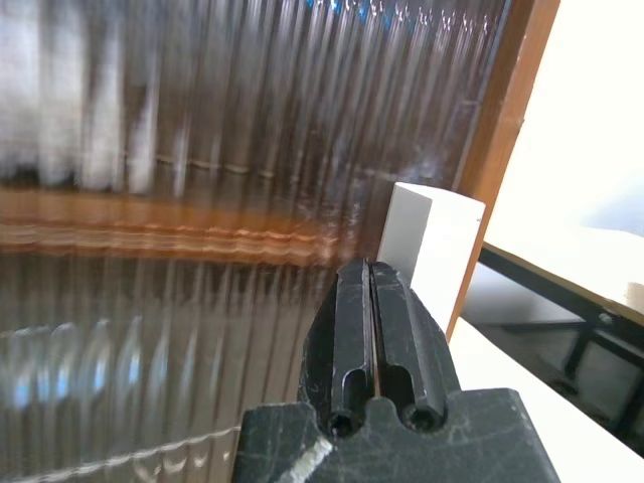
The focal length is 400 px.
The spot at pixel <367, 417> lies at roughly 2.4 in from the camera.
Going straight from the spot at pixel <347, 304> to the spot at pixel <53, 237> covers 3.4 in.
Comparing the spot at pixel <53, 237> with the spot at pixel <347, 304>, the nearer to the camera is the spot at pixel <347, 304>.
